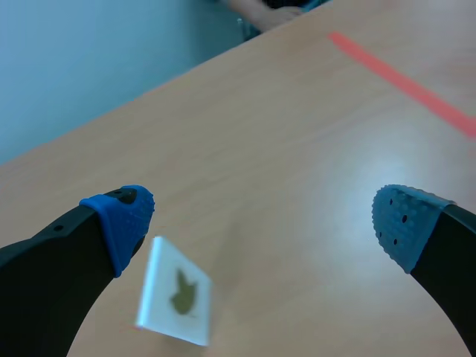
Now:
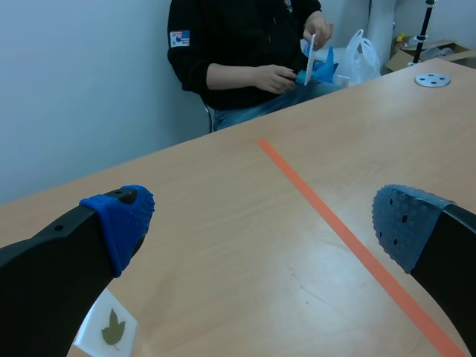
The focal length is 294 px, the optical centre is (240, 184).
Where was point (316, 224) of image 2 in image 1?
[440, 133]
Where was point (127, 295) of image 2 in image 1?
[191, 245]
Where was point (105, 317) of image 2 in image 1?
[170, 279]
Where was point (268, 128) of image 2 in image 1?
[338, 17]
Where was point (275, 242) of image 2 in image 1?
[382, 163]
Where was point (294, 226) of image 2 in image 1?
[405, 138]
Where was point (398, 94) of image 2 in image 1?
out of view
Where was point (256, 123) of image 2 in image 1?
[320, 14]
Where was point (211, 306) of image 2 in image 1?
[306, 253]
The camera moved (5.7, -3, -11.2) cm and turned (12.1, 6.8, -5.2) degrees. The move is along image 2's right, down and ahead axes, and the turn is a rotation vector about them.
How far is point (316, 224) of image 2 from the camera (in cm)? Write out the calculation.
Same point in image 1: (440, 133)
Lens distortion: small
Corrected for the turn = (440, 133) rotated by (-12.1, -6.8, 5.2) degrees = (392, 212)
Disparity in x = 392 − 316 = 76 px
Pixels from centre = 392 − 240 = 152 px
Depth = (focal length × move right − pixels from centre × move ahead) / disparity = (294 × 5.7 − 152 × (-11.2)) / 76 = (1675.8 − (-1702.4)) / 76 = 3378.2 / 76 = 44.4 cm
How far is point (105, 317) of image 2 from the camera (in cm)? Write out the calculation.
Same point in image 1: (170, 279)
Lens distortion: small
Corrected for the turn = (170, 279) rotated by (-12.1, -6.8, 5.2) degrees = (110, 350)
Disparity in y = 350 − 317 = 33 px
Pixels from centre = 350 − 184 = 166 px
Depth = (focal length × move down − pixels from centre × move ahead) / disparity = (294 × (-3) − 166 × (-11.2)) / 33 = (-882 − (-1859.2)) / 33 = 977.2 / 33 = 29.6 cm
